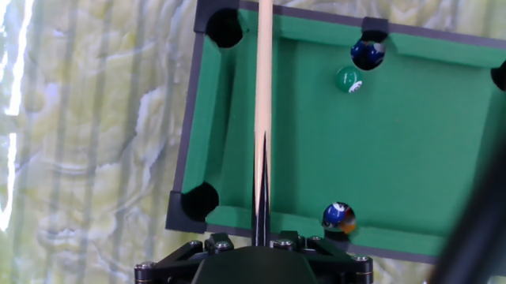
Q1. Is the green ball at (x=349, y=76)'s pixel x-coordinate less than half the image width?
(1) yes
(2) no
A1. 2

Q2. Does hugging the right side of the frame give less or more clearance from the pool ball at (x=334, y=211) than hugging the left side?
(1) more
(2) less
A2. 2

